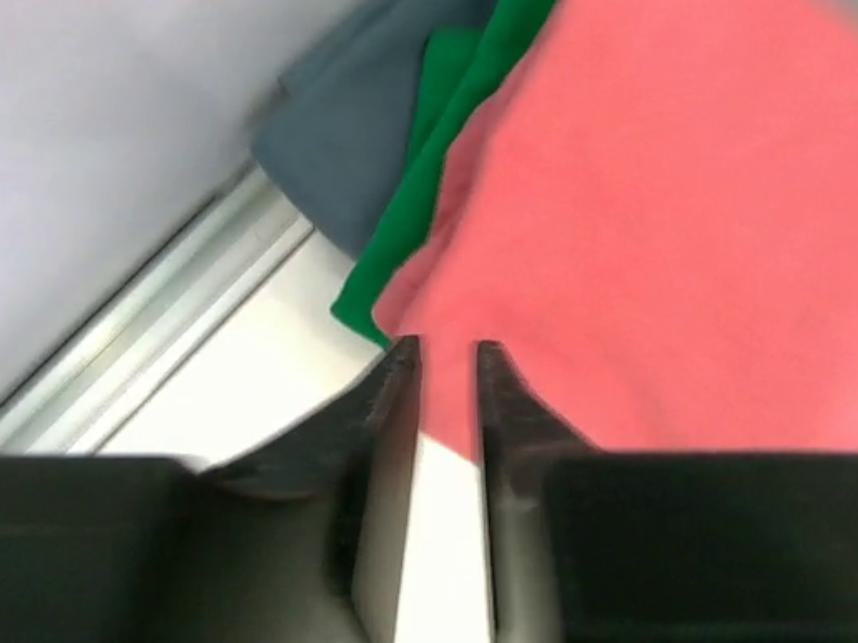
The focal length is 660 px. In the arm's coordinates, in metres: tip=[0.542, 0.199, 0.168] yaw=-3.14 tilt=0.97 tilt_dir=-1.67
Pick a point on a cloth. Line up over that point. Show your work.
Cloth: at (330, 148)
Spot straight below the gripper: (427, 347)
Gap right in the picture ≈ -0.036 m
Gap up in the picture ≈ 0.078 m
Picture right, in the arm's axes = (cos(yaw), sin(yaw)) = (cos(-3.14), sin(-3.14)) = (-1.000, -0.002)
Picture up, in the arm's axes = (-sin(yaw), cos(yaw)) = (0.002, -1.000)
Move = gap right · picture right + gap up · picture up = -0.036 · (-1.000, -0.002) + 0.078 · (0.002, -1.000) = (0.036, -0.078) m
Goal = tip + move = (0.542, 0.199) + (0.036, -0.078) = (0.578, 0.121) m
Length of the move = √(0.036² + (-0.078)²) = 0.086 m
Already lined up (within 0.02 m)? 0.086 ≥ 0.02, so no
